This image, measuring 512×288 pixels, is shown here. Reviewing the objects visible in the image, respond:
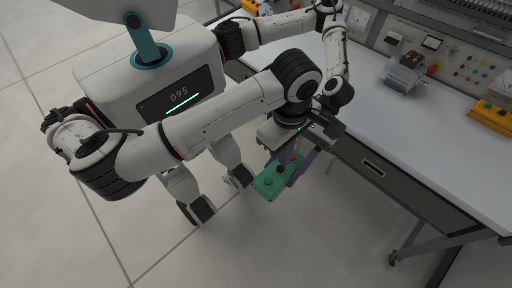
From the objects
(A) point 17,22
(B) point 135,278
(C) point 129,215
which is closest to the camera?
(B) point 135,278

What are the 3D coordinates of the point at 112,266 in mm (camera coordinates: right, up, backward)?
(-865, -739, -1395)

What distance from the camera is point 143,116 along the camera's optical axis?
1.798 feet

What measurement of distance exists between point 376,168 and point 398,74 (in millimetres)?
385

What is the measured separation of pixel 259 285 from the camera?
1307 millimetres

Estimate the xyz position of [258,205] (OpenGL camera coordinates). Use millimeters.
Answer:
(17, -413, -1553)

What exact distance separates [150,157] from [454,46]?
113.7 centimetres

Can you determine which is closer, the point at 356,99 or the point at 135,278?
the point at 356,99

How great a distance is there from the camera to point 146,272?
136.9 centimetres

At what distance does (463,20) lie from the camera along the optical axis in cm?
81.5

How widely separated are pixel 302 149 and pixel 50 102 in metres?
2.359

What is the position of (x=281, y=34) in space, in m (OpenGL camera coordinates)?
(0.077, 0.331, -0.700)

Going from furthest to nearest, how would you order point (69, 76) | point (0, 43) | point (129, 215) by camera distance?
point (0, 43), point (69, 76), point (129, 215)

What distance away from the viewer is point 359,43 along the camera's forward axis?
1153 mm

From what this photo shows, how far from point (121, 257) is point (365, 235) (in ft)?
4.936

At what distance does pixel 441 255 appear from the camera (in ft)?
4.414

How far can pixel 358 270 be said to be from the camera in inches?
52.14

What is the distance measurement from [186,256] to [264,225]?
509mm

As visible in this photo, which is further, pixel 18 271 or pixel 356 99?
pixel 18 271

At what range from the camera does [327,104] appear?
556 mm

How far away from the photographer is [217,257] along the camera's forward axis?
1395 millimetres

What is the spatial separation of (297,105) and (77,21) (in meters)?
3.771

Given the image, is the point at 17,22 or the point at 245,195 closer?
the point at 245,195
